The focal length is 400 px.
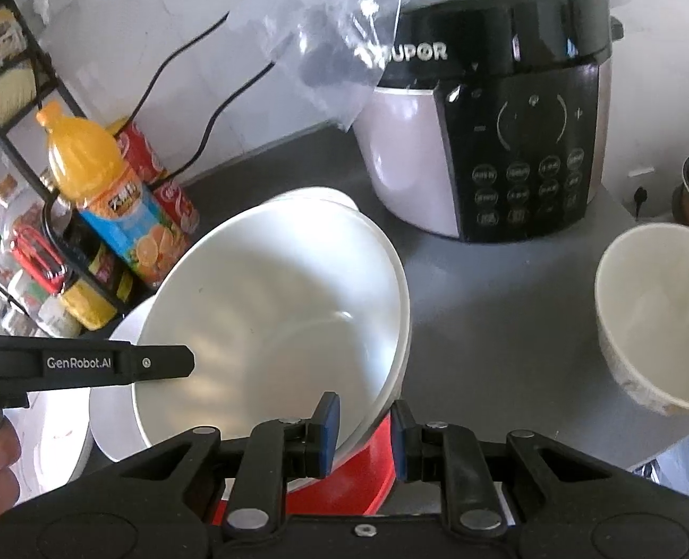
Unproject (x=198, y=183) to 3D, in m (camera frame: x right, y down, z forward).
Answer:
(-0.220, -0.147, 0.554)

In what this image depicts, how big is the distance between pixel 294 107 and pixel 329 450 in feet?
1.67

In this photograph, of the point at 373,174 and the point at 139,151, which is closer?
the point at 373,174

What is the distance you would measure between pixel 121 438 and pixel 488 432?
0.35 metres

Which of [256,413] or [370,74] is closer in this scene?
[256,413]

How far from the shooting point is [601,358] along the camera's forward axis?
0.834 ft

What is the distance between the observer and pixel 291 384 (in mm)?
196

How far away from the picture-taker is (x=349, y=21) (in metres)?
0.21

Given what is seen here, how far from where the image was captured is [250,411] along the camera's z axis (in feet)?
0.63

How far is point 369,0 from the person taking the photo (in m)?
0.19

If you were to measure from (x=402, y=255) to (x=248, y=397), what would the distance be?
0.776ft

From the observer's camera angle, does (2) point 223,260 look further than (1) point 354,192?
No

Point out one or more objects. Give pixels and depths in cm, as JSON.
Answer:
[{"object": "smaller cream bowl", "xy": [682, 325], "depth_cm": 22.7}]

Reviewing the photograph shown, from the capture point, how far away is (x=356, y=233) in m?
0.17

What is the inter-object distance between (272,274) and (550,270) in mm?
252

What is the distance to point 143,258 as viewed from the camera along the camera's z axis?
428 millimetres

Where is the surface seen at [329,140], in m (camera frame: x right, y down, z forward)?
(-0.023, -0.198, 0.534)

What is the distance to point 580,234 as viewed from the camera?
0.33 meters
